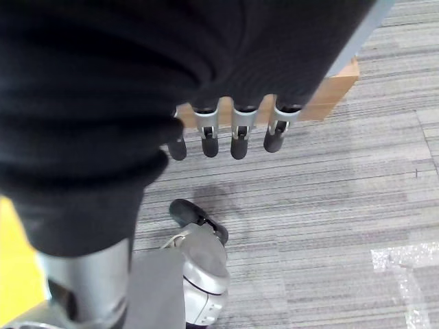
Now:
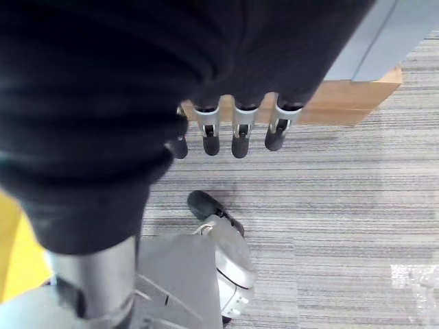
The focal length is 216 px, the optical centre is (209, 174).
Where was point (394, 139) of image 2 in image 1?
[361, 128]
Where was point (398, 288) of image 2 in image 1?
[380, 272]
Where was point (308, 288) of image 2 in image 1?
[295, 282]
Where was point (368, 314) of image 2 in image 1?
[354, 300]
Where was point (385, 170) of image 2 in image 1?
[356, 159]
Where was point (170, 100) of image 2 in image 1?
on the gripper
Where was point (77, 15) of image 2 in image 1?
on the gripper
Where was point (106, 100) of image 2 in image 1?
on the gripper
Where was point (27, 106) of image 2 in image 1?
on the gripper
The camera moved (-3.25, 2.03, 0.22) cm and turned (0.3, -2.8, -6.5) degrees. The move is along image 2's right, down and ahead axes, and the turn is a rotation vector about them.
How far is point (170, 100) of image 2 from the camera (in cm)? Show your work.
Match in image 1: it moves with the camera, so can't triangulate
Estimated depth ≈ 6.6 cm
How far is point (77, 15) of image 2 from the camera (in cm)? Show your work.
Match in image 1: it moves with the camera, so can't triangulate
Estimated depth ≈ 4.4 cm
